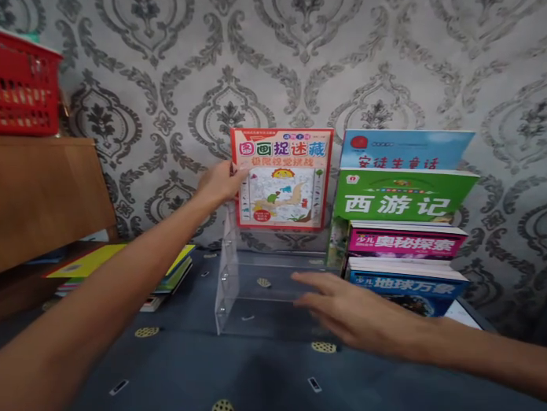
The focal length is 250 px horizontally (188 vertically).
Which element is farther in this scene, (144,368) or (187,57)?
(187,57)

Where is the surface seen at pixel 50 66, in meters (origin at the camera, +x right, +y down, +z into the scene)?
(-0.420, -0.347, 0.487)

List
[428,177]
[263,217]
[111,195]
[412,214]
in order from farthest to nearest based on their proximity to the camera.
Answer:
1. [111,195]
2. [263,217]
3. [412,214]
4. [428,177]

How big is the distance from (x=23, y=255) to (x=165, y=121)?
51.1cm

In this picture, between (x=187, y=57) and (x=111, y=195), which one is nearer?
(x=187, y=57)

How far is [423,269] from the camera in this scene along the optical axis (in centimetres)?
33.4

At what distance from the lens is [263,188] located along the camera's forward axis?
0.449 meters

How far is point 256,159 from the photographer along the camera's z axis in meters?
0.429

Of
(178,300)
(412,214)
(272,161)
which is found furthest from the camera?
(178,300)

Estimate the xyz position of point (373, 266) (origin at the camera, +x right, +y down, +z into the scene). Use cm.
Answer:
(14.0, 11.3, 34.1)

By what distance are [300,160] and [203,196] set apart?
185 millimetres

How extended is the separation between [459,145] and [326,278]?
29.9cm

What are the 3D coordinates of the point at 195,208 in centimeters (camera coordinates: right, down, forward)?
(-9.9, 0.5, 32.0)

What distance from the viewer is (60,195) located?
60.3 cm

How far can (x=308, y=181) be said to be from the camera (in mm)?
433

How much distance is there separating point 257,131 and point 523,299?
106.9cm

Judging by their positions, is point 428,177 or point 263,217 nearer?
point 428,177

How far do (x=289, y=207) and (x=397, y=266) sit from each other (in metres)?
0.214

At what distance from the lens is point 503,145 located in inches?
23.17

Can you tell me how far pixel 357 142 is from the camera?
0.351m

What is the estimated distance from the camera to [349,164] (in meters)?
0.368

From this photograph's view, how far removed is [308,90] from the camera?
57.7cm

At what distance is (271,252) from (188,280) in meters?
0.261
